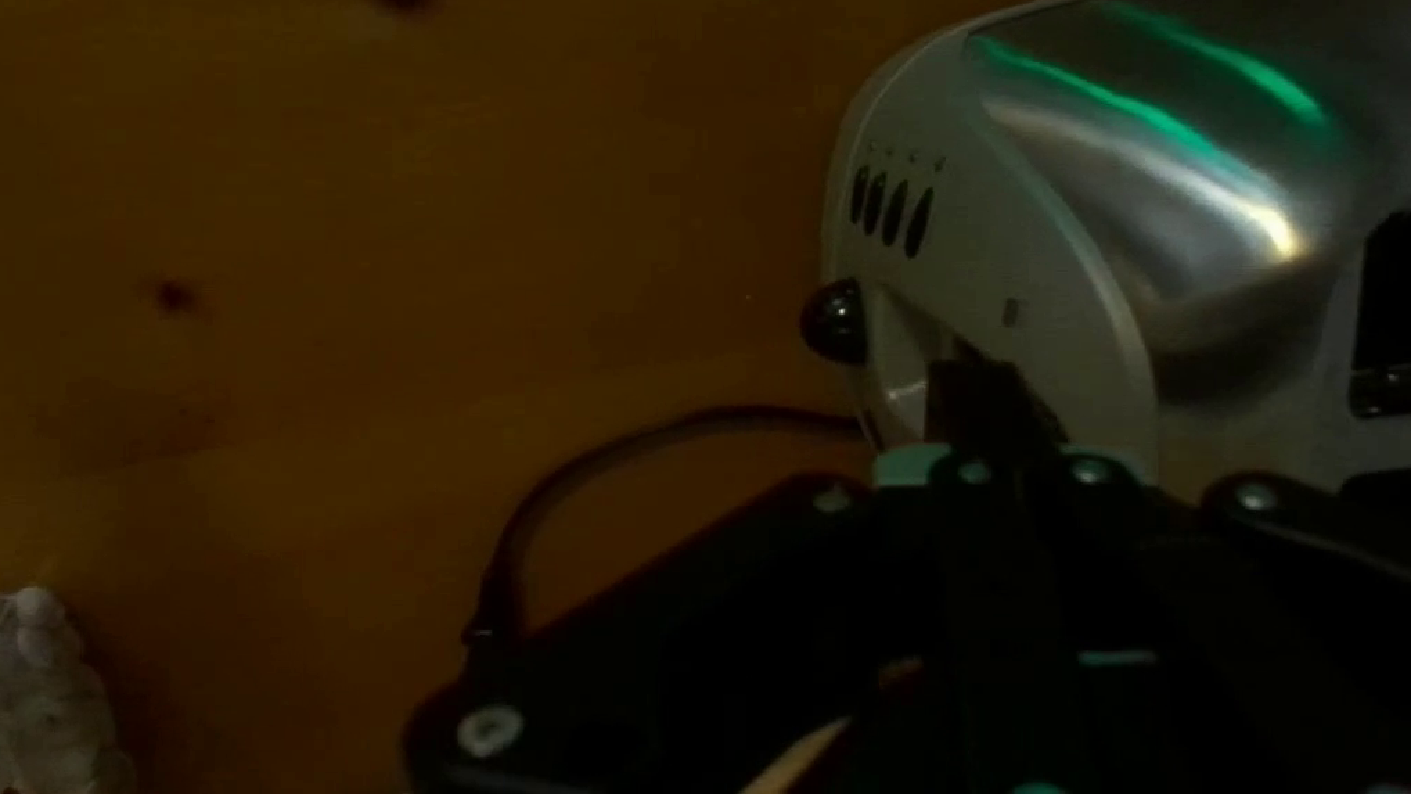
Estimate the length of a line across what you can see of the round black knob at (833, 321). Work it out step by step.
Physical size ≈ 2.2 cm
Endpoints: (833, 281), (833, 360)
Apparent size = 360 - 281 = 79 px
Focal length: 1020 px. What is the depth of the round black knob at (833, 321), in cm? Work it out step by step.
Depth = focal length × physical size / apparent size = 1020 × 2.2 / 79 = 28.4 cm
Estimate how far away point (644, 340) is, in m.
0.350
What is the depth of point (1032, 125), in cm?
22.0
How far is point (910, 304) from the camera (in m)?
0.253
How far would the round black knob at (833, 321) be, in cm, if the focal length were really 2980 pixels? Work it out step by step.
Depth = focal length × physical size / apparent size = 2980 × 2.2 / 79 = 83.0 cm
